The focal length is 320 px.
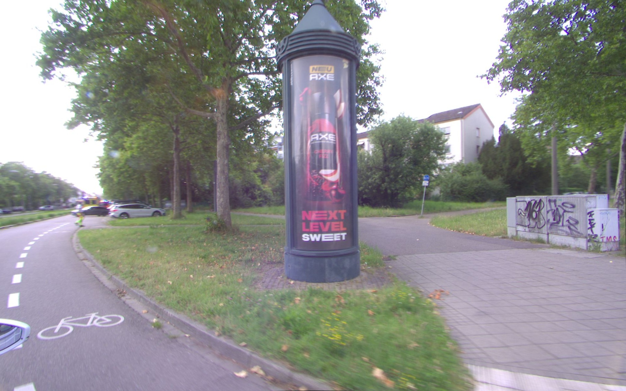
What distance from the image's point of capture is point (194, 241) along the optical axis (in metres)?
10.4

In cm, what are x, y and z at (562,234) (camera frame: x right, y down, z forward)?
(718, 92, 922)

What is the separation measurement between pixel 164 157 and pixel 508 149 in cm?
4425

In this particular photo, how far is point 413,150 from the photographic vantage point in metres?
29.9

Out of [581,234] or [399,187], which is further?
[399,187]

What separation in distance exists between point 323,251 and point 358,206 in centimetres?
113

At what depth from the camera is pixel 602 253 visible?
319 inches

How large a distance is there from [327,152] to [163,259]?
489 centimetres

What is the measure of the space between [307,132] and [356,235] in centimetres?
207

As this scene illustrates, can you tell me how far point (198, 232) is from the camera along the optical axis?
1273 cm

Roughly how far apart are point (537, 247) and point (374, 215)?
14377 millimetres

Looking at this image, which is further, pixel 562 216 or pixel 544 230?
pixel 544 230

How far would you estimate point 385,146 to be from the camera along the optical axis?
2829 centimetres

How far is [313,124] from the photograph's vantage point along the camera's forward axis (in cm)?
580

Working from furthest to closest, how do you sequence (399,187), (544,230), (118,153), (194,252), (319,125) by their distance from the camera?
(118,153) > (399,187) > (544,230) > (194,252) > (319,125)

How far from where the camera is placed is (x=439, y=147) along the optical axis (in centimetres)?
2968

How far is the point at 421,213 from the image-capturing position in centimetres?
2572

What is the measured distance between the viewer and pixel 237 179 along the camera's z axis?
42433mm

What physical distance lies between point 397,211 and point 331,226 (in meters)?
20.3

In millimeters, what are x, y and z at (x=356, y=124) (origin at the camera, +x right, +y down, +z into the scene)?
(824, -1419, 6140)

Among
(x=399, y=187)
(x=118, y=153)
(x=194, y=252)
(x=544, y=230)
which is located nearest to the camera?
(x=194, y=252)

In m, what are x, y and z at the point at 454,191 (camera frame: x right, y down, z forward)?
(16.93, -1.14, 38.31)

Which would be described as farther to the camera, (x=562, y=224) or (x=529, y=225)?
(x=529, y=225)
